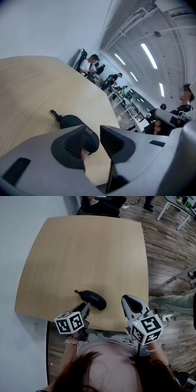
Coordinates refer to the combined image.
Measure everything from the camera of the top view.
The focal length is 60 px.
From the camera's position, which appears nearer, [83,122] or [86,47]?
[83,122]

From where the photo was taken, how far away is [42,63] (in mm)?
307

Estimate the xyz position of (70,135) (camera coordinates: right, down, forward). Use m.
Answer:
(-0.037, 0.054, 0.068)

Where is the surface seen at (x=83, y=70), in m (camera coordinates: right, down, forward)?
(-0.373, -0.702, 1.383)

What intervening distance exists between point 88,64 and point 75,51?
497mm

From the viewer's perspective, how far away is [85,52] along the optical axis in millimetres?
1332

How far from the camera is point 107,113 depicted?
0.500 metres

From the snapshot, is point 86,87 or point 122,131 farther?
point 86,87

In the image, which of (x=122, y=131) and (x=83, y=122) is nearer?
(x=122, y=131)

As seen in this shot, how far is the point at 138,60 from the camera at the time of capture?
347.2 centimetres

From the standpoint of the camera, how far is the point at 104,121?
1.289 feet

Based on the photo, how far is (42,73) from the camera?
0.841 ft

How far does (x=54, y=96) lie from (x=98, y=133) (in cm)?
28.3

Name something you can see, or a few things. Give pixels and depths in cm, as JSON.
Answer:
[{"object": "case", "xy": [66, 120], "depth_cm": 15.6}]

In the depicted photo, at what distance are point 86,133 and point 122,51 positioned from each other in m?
5.991

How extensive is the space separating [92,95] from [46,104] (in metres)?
0.414

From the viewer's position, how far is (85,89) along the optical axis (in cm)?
55.5

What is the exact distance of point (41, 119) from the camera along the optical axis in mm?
130
